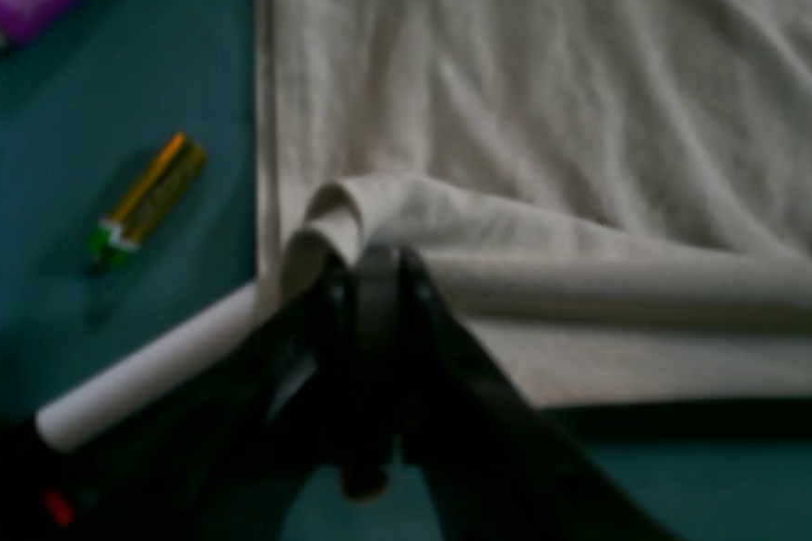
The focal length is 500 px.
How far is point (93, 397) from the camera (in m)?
0.159
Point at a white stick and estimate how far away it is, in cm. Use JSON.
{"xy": [141, 379], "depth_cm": 16.3}
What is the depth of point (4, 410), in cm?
16.8
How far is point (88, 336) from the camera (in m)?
0.172
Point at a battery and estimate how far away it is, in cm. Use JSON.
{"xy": [148, 200], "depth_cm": 16.7}
